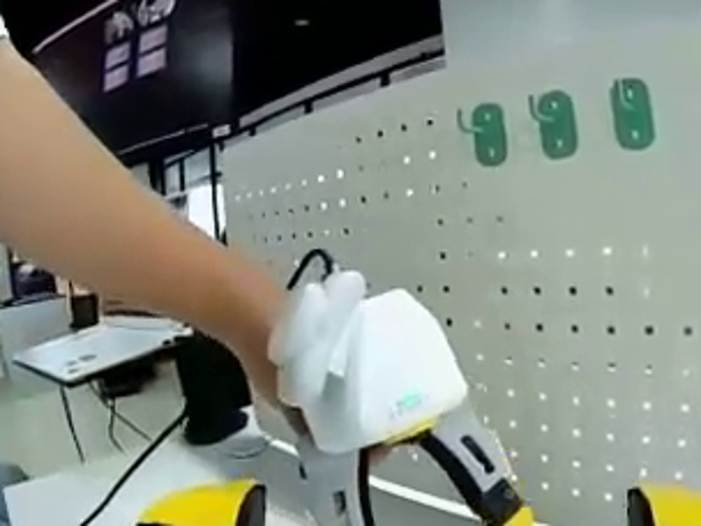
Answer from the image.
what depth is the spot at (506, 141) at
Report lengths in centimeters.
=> 31.5 cm
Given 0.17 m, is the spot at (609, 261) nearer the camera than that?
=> no
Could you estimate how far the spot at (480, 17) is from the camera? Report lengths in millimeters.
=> 2774 mm
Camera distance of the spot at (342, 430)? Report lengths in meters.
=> 0.199 m
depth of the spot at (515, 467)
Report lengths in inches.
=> 13.4 in
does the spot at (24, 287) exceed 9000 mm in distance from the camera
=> no
